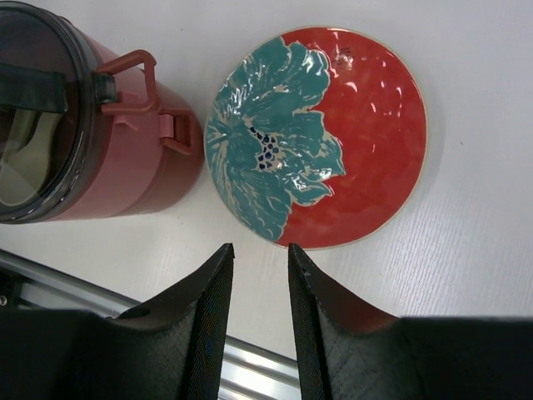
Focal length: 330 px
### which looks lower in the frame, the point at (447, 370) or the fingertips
the point at (447, 370)

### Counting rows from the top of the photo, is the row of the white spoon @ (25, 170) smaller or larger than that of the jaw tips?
smaller

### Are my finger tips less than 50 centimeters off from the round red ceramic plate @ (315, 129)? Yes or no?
yes

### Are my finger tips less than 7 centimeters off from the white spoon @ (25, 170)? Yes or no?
no

